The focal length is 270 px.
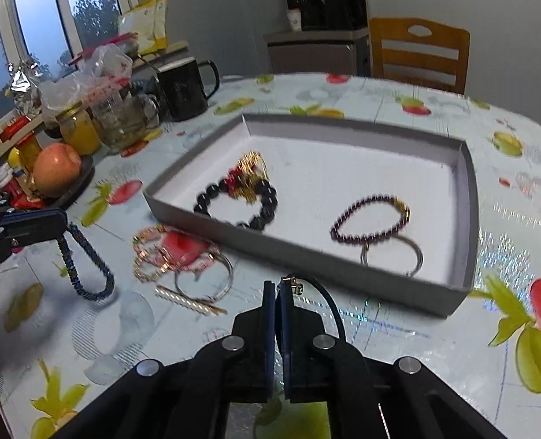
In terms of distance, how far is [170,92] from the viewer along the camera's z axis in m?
0.452

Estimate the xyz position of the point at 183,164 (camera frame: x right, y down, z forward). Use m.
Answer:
(-0.101, -0.064, 0.300)

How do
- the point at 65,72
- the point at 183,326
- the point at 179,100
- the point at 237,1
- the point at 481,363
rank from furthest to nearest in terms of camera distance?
the point at 237,1 > the point at 65,72 > the point at 179,100 > the point at 183,326 > the point at 481,363

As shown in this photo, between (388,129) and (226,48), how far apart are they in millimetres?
1316

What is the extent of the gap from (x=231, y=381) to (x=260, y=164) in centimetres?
26.3

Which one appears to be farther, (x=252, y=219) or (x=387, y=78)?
(x=387, y=78)

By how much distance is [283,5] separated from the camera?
1.130 m

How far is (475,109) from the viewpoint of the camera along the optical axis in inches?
14.58

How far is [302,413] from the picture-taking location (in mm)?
125

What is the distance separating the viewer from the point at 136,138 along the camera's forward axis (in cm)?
46.5

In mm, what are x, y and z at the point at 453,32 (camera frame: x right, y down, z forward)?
(696, -725, 671)

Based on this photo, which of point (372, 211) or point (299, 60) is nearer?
point (372, 211)

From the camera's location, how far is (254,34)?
133.8 centimetres

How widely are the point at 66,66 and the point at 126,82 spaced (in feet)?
1.703

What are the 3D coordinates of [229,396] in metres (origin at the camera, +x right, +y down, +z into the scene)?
(-0.012, 0.051, 0.065)

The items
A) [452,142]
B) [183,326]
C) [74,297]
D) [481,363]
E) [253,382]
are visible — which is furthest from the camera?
[452,142]

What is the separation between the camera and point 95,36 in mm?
770

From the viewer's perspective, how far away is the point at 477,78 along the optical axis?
2.869 feet

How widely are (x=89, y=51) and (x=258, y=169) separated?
0.882 meters

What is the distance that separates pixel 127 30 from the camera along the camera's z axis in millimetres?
822

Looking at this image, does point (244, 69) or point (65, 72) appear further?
point (244, 69)

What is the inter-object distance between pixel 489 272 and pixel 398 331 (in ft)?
0.315

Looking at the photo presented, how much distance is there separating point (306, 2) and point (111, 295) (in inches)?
55.17
